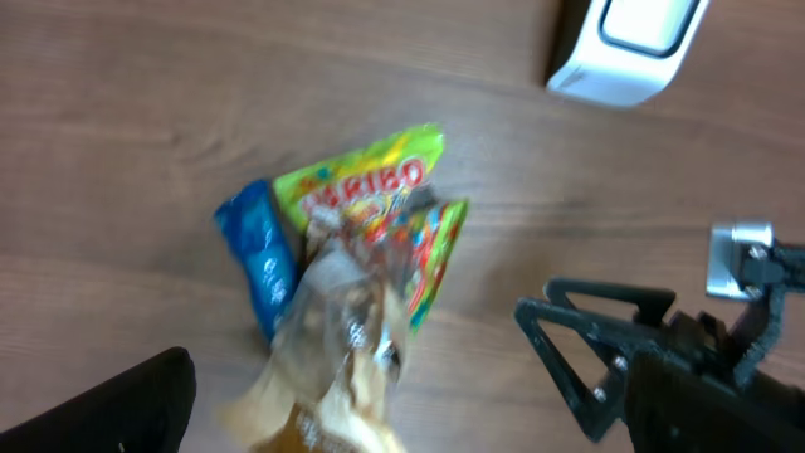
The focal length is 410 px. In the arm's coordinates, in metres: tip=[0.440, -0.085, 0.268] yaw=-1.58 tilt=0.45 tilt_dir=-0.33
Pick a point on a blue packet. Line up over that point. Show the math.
Blue packet: at (247, 220)
Spot straight below the gripper: (361, 267)
Error right in the picture ≈ -0.083 m
Error up in the picture ≈ 0.032 m
Picture right, in the arm's axes = (cos(yaw), sin(yaw)) = (cos(-1.58), sin(-1.58)) = (-0.009, -1.000)
Picture up, in the arm's axes = (-sin(yaw), cos(yaw)) = (1.000, -0.009)
Move = error right * picture right + error up * picture up = -0.083 * (-0.009, -1.000) + 0.032 * (1.000, -0.009) = (0.033, 0.083) m
Target = tip + move = (0.440, -0.085) + (0.033, 0.083) = (0.473, -0.002) m
Distance to move = sqrt(0.033^2 + 0.083^2) = 0.089 m
Lined up already (within 0.02 m)? 0.089 >= 0.02, so no
